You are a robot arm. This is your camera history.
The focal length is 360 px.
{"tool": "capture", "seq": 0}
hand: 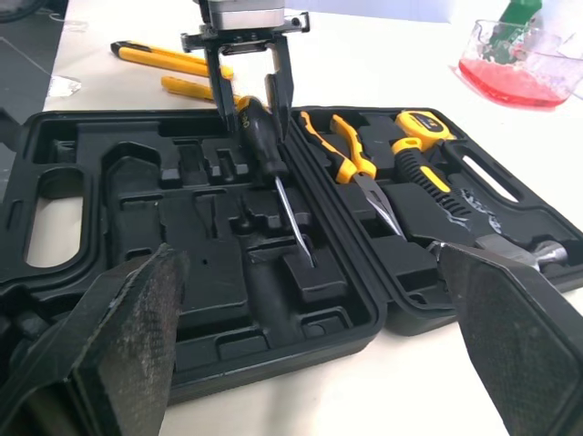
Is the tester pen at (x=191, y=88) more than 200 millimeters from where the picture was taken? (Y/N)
Y
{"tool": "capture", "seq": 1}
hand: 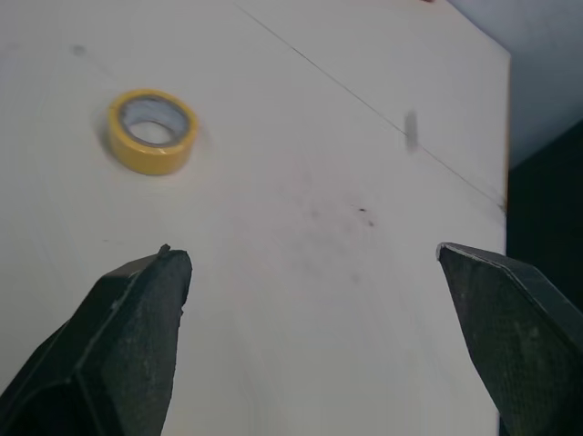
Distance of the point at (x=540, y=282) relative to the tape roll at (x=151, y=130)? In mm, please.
193 millimeters
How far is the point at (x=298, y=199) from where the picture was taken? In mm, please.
234 millimeters
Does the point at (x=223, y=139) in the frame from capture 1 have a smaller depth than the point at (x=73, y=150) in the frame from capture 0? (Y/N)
Y
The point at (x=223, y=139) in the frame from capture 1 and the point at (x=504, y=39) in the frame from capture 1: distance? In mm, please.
572 millimeters
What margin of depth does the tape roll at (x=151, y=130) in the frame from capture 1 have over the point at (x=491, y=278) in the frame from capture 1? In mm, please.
125 millimeters
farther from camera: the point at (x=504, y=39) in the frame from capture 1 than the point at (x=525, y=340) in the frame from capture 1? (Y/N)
Y
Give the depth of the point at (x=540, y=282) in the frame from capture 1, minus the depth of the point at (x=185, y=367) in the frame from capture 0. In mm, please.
-100 millimeters
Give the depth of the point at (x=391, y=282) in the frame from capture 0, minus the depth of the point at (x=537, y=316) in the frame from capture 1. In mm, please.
142 millimeters
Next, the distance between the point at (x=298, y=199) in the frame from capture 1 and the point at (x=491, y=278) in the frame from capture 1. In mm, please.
165 millimeters
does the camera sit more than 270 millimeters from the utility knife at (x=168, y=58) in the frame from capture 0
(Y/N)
Y
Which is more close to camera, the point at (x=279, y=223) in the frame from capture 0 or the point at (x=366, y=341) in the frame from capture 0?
The point at (x=366, y=341) in the frame from capture 0
